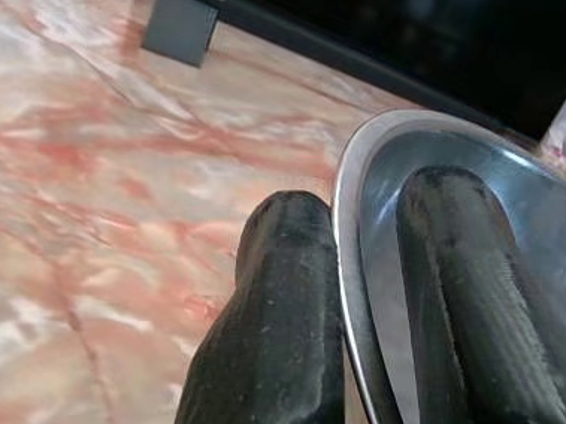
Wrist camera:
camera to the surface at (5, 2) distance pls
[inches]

23.7 in

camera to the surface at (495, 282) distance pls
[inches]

2.6 in

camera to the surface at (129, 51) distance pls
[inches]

24.1 in

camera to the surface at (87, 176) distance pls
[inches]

15.4 in

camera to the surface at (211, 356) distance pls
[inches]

2.6 in

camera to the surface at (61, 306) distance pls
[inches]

11.5 in

